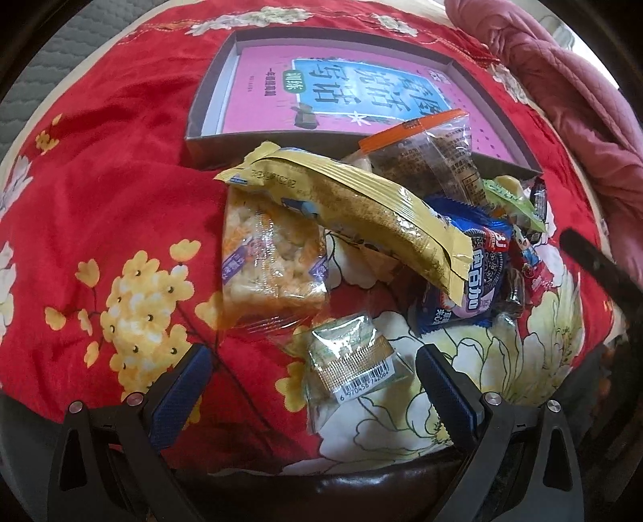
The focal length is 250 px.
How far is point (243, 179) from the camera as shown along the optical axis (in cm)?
9.8

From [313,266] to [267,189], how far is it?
38 mm

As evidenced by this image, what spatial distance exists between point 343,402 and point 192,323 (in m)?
0.076

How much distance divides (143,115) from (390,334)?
0.878 ft

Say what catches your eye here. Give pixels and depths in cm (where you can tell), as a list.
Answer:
- clear-wrapped puffed rice cake (269,265)
- barcode (365,381): 9.3 cm
- red floral bedspread (113,169)
- blue cookie pack (478,285): 11.4 cm
- orange-topped clear bag (433,153)
- long yellow wrapper (361,205): 8.5 cm

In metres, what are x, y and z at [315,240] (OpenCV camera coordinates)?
(-0.001, -0.015, 0.107)

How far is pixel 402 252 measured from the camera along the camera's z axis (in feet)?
0.290

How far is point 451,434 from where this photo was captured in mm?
67

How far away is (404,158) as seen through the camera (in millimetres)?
115

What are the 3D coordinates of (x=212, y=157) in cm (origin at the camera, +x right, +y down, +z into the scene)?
(-6.1, -6.9, 12.4)

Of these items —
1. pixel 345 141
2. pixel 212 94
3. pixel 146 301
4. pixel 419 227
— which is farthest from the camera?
pixel 212 94

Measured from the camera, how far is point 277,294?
0.321 ft

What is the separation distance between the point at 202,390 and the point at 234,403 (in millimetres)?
16

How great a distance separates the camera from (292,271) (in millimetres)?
102

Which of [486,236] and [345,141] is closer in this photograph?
[486,236]

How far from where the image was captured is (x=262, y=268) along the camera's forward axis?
3.93 inches

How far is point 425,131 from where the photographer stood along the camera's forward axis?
10.9 cm
